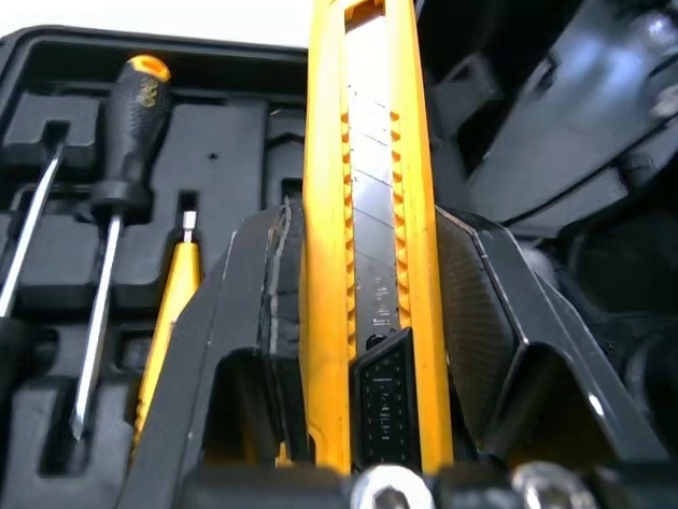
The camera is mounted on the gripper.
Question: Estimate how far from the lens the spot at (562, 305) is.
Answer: approx. 0.062 meters

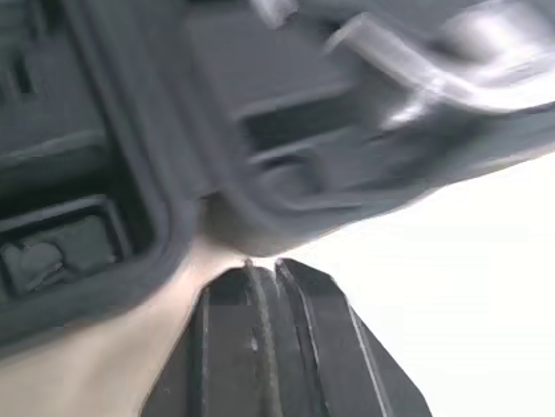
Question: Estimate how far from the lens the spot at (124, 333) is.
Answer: approx. 0.117 meters

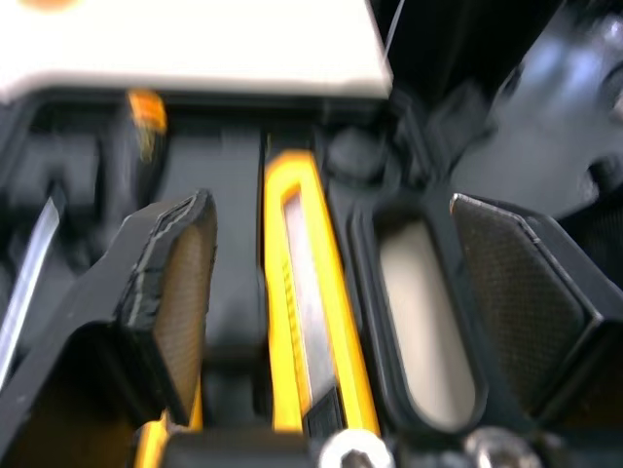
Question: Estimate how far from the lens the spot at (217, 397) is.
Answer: approx. 0.126 meters

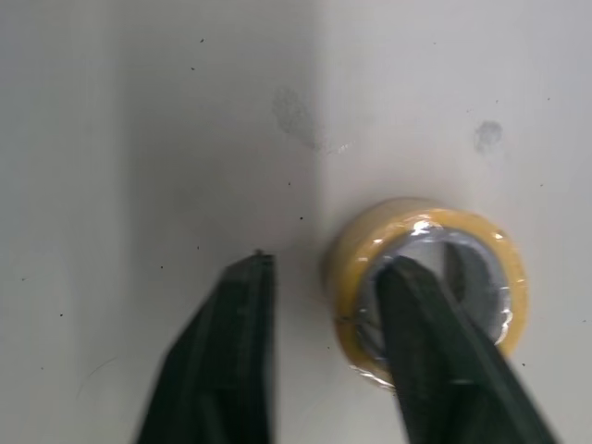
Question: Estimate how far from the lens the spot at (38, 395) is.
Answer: approx. 0.100 meters

